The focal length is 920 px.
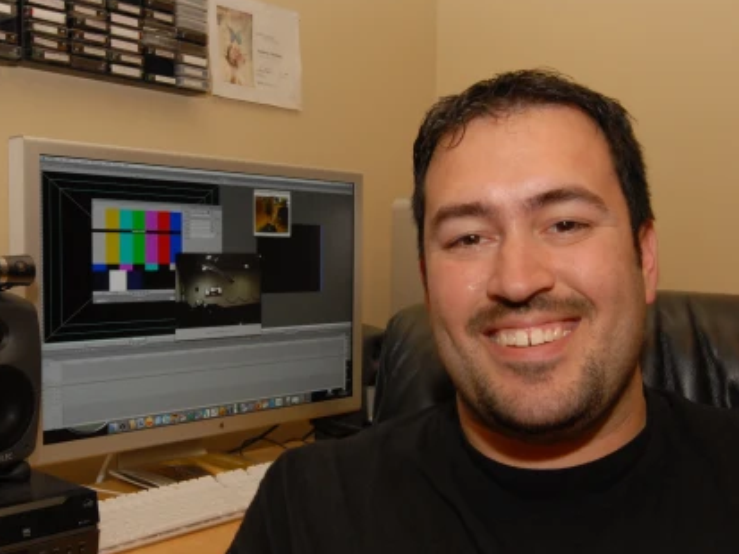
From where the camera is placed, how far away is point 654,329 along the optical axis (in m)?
1.23

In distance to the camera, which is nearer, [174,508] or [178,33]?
[174,508]

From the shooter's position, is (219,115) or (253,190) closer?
(253,190)

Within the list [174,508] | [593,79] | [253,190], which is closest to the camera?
[174,508]

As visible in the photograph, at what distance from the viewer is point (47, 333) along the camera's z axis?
1.30 metres

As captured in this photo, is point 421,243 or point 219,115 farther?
point 219,115

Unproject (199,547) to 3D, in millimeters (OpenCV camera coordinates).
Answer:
(-232, 369, 1238)

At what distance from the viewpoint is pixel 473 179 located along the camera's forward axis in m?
1.01

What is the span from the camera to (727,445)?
100cm

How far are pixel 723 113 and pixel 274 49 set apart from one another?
40.1 inches

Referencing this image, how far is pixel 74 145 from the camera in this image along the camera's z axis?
4.34 feet

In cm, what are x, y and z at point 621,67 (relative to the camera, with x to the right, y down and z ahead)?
(60, -50, 227)

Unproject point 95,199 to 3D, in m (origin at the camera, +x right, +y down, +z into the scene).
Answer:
(-0.41, -0.12, 1.37)

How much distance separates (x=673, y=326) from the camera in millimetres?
1232

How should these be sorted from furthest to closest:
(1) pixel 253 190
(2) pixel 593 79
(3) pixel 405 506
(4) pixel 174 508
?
(2) pixel 593 79, (1) pixel 253 190, (4) pixel 174 508, (3) pixel 405 506

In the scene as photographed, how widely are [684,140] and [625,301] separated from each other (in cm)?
133

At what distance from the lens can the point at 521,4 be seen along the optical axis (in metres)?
2.42

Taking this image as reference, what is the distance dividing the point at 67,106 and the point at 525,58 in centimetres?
125

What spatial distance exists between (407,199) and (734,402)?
3.64 ft

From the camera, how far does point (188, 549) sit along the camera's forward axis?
48.4 inches

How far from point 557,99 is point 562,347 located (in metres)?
0.28

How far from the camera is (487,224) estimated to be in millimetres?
1012

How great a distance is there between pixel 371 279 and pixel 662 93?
0.82 meters
